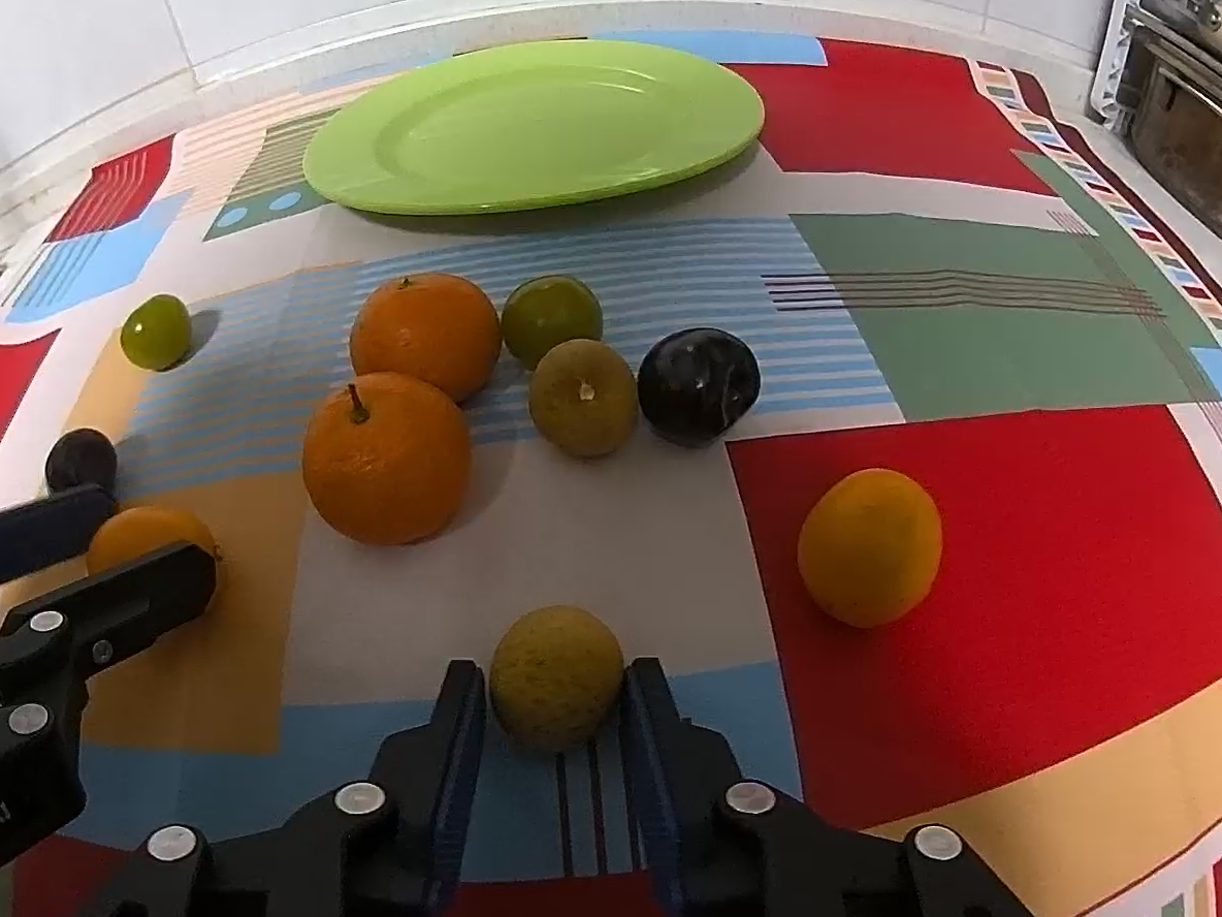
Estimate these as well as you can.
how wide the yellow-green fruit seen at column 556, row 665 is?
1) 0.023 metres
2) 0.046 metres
1) 0.023 metres
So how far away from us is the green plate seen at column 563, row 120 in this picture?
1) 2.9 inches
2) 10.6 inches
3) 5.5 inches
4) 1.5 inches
2) 10.6 inches
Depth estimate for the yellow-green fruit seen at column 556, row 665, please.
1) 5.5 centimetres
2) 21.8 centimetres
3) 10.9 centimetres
3) 10.9 centimetres
